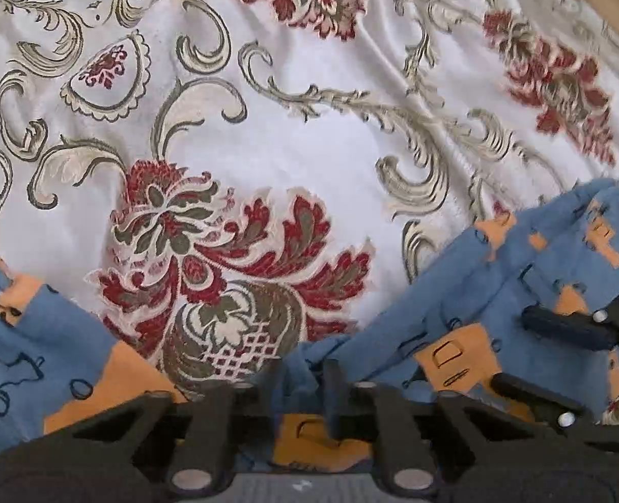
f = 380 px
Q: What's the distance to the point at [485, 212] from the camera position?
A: around 22.8cm
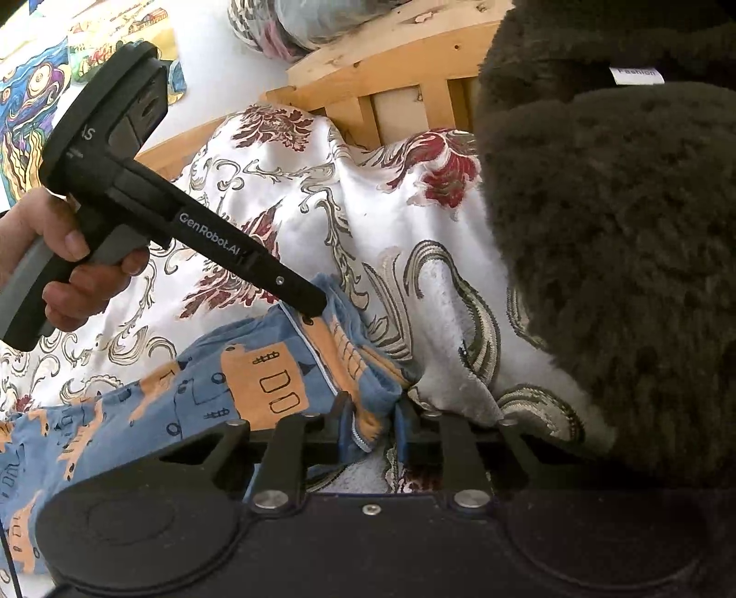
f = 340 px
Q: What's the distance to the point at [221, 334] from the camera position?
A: around 22.7cm
